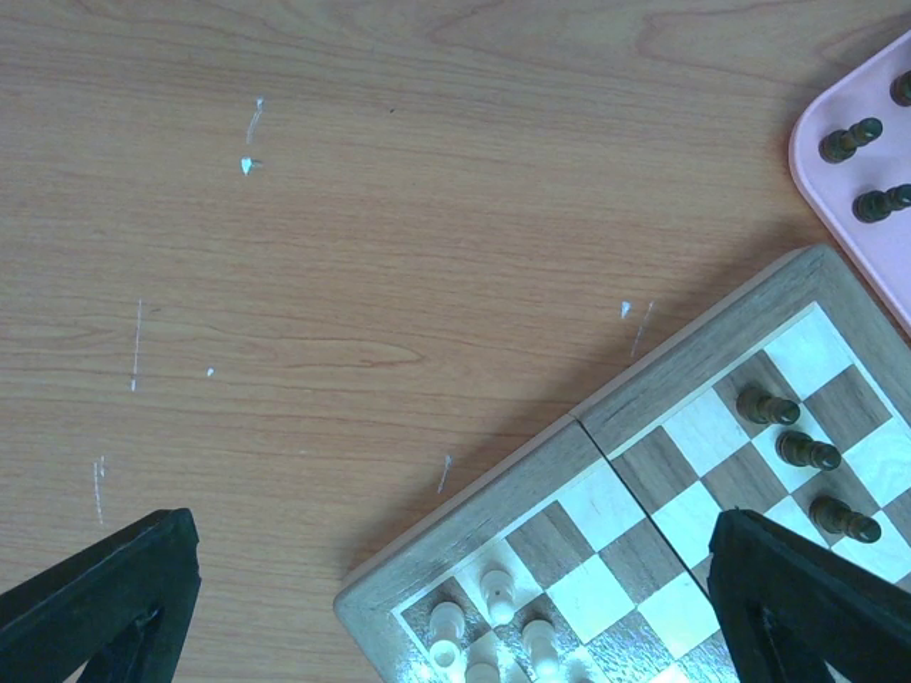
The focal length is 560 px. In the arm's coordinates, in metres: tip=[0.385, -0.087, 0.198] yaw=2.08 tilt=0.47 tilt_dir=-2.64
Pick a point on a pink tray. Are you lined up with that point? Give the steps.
Pink tray: at (877, 248)
Spot straight below the gripper: (453, 428)
Gap right in the picture ≈ 0.213 m
Gap up in the picture ≈ 0.090 m
Picture right, in the arm's axes = (cos(yaw), sin(yaw)) = (cos(2.08), sin(2.08)) = (-0.487, 0.873)
Picture up, in the arm's axes = (-sin(yaw), cos(yaw)) = (-0.873, -0.487)
Move = gap right × picture right + gap up × picture up = 0.213 × (-0.487, 0.873) + 0.090 × (-0.873, -0.487) = (-0.182, 0.142) m
Goal = tip + move = (0.385, -0.087) + (-0.182, 0.142) = (0.203, 0.055) m
Length of the move = √((-0.182)² + 0.142²) = 0.231 m
Lined up (within 0.02 m)? 0.231 ≥ 0.02, so no
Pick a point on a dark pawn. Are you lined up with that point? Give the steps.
Dark pawn: at (830, 512)
Spot straight below the gripper: (453, 428)
Gap right in the picture ≈ 0.167 m
Gap up in the picture ≈ -0.035 m
Picture right, in the arm's axes = (cos(yaw), sin(yaw)) = (cos(2.08), sin(2.08)) = (-0.487, 0.873)
Picture up, in the arm's axes = (-sin(yaw), cos(yaw)) = (-0.873, -0.487)
Move = gap right × picture right + gap up × picture up = 0.167 × (-0.487, 0.873) + (-0.035) × (-0.873, -0.487) = (-0.051, 0.163) m
Goal = tip + move = (0.385, -0.087) + (-0.051, 0.163) = (0.334, 0.076) m
Length of the move = √((-0.051)² + 0.163²) = 0.171 m
Lined up (within 0.02 m)? 0.171 ≥ 0.02, so no
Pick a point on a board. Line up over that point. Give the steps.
Board: at (595, 515)
Spot straight below the gripper: (453, 428)
Gap right in the picture ≈ 0.064 m
Gap up in the picture ≈ -0.037 m
Picture right, in the arm's axes = (cos(yaw), sin(yaw)) = (cos(2.08), sin(2.08)) = (-0.487, 0.873)
Picture up, in the arm's axes = (-sin(yaw), cos(yaw)) = (-0.873, -0.487)
Move = gap right × picture right + gap up × picture up = 0.064 × (-0.487, 0.873) + (-0.037) × (-0.873, -0.487) = (0.001, 0.074) m
Goal = tip + move = (0.385, -0.087) + (0.001, 0.074) = (0.386, -0.013) m
Length of the move = √(0.001² + 0.074²) = 0.074 m
Lined up before moving (within 0.02 m)? 0.074 ≥ 0.02, so no
